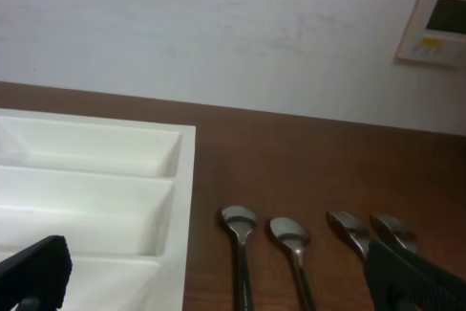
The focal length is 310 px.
From the jaws, how far left or right is the tray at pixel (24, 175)? Answer in cm. Round it. 19 left
What distance separates the tray from the camera? Answer in cm. Round it. Digits only. 31
